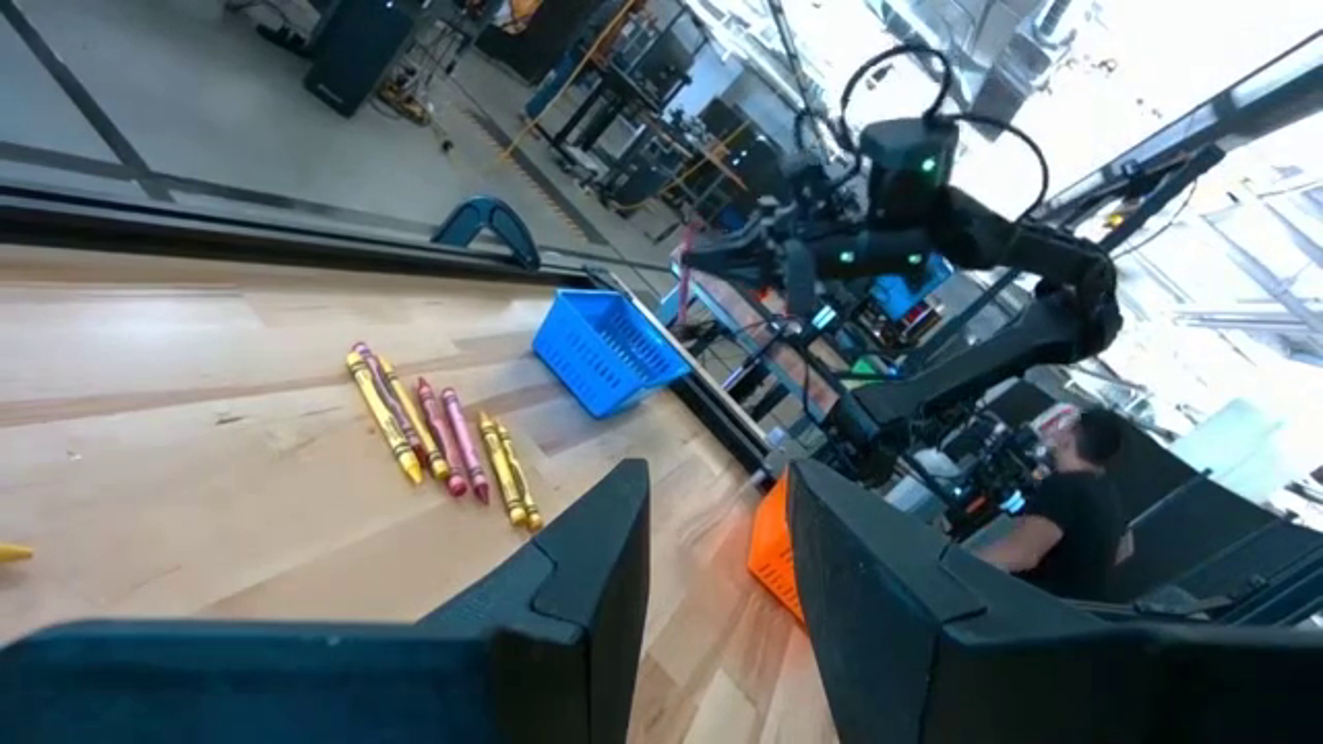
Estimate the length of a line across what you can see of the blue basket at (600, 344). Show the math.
Actual size: about 10.9 cm
Opposite edges: (556, 297), (645, 395)
Apparent size = sqrt((645 - 556)^2 + (395 - 297)^2) = 132 px
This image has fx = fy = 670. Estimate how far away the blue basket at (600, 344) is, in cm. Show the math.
Distance = focal length * actual size / apparent size = 670 * 10.9 / 132 = 55.3 cm
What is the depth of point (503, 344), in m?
0.548
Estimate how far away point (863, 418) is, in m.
0.718
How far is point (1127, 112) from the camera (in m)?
3.344
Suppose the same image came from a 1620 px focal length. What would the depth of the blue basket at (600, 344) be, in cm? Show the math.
Distance = focal length * actual size / apparent size = 1620 * 10.9 / 132 = 133.8 cm
